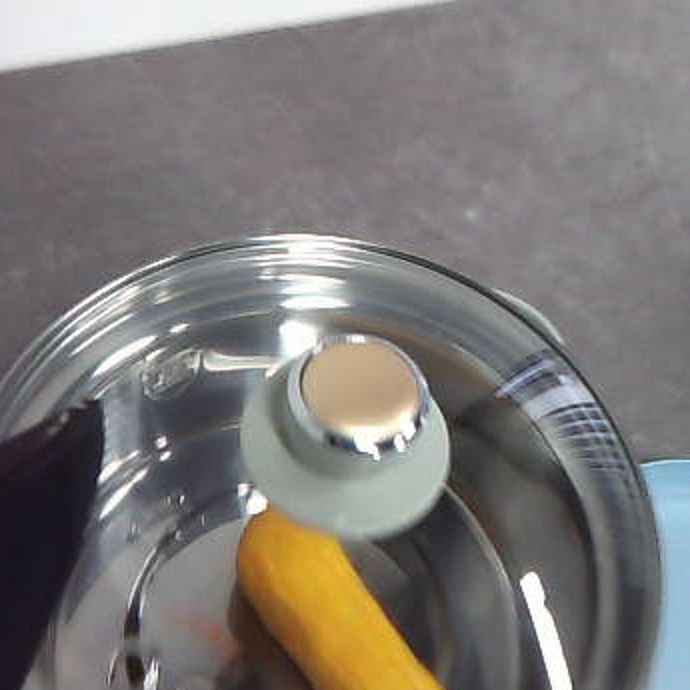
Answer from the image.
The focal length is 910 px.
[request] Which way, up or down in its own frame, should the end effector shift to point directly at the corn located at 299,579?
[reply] The gripper should go down.
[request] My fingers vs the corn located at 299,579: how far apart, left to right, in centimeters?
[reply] Just about 4.4 centimeters to the left.
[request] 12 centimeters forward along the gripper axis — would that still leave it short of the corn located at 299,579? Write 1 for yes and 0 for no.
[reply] 1
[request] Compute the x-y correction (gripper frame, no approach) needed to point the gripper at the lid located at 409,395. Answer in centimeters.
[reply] Move the gripper 0.1 centimeters to the left and 7.7 centimeters down.
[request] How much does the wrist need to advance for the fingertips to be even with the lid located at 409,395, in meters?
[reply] I'd say 0.141 meters.
